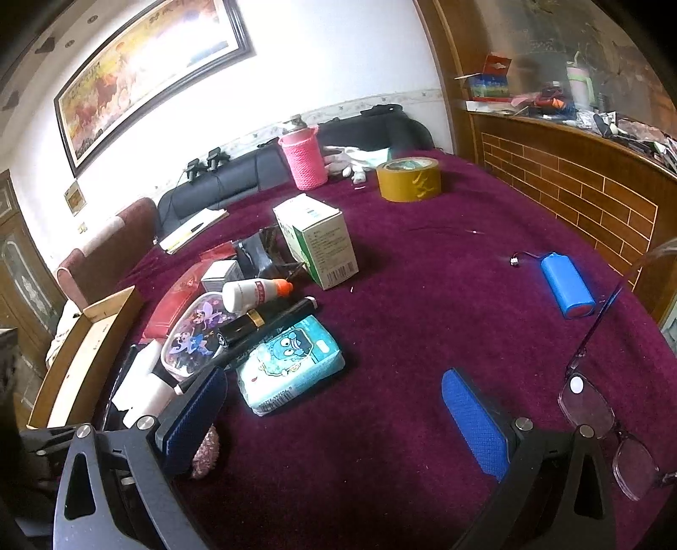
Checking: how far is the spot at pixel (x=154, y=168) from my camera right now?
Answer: Roughly 1457 millimetres.
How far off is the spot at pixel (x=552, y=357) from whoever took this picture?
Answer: Maybe 130 millimetres.
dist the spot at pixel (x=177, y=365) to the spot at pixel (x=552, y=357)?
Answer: 295 millimetres or so.
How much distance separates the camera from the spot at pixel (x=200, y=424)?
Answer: 78 millimetres or so.
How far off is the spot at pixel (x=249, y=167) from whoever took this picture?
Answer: Roughly 1379 millimetres.
